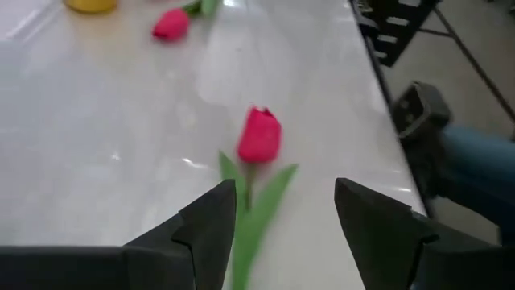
At full length, the flower near (260,141) measures close to 4.2 centimeters.
For the flower near (260,141), the width is 2.9 centimeters.
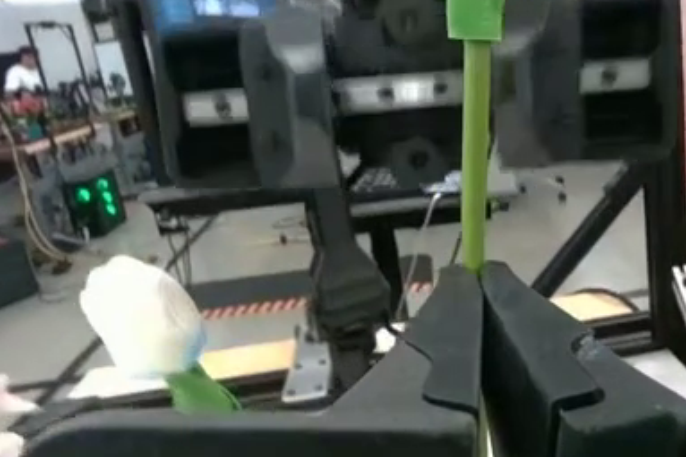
At full length, the white tulip measures close to 4.6 centimeters.
